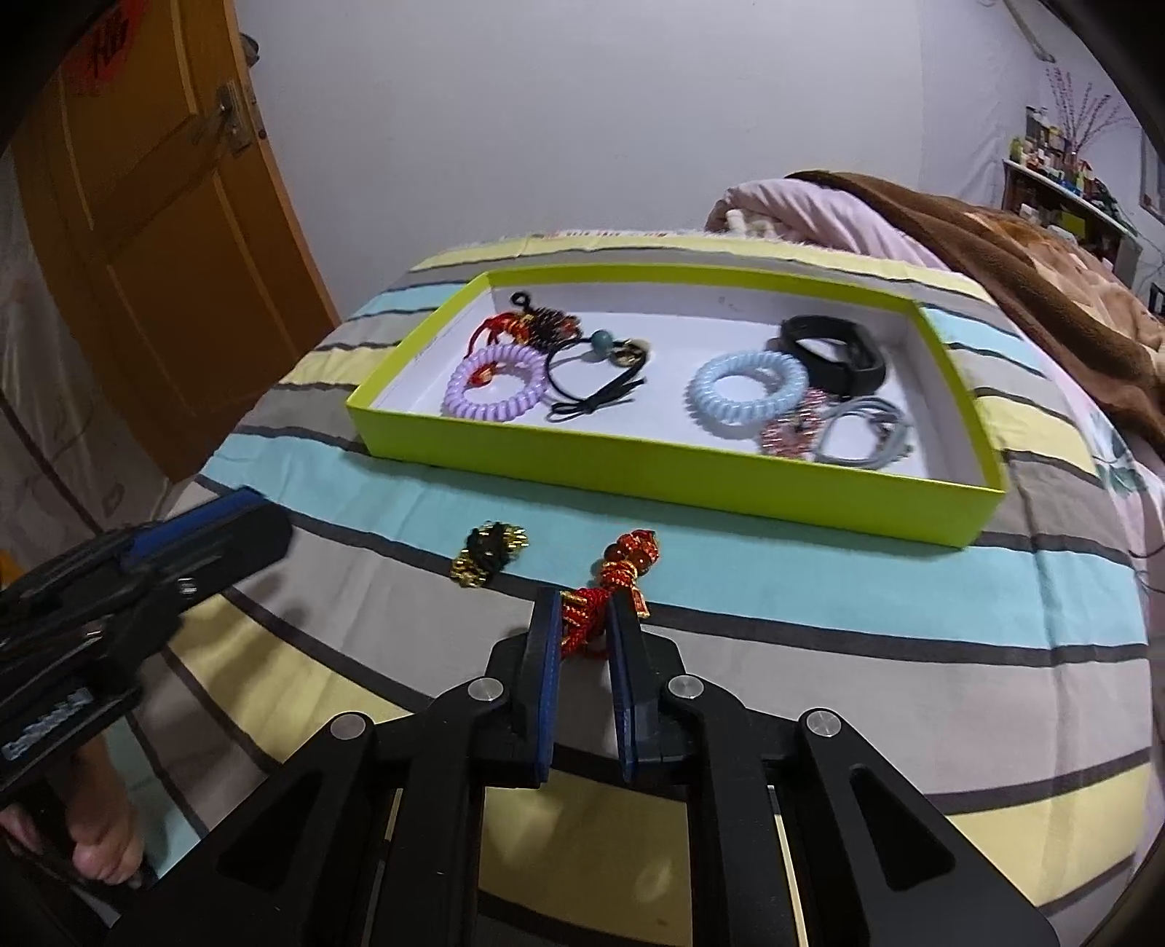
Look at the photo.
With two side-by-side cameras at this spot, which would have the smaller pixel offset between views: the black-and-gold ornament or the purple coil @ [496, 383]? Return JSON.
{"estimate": "the purple coil"}
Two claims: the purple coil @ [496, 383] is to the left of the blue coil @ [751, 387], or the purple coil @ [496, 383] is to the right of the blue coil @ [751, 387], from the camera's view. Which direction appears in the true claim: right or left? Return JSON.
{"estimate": "left"}
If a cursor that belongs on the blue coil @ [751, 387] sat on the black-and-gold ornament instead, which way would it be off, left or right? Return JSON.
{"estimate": "left"}
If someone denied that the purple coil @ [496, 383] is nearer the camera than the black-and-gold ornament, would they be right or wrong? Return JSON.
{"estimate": "right"}
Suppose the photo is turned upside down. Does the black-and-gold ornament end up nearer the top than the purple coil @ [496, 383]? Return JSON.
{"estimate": "yes"}
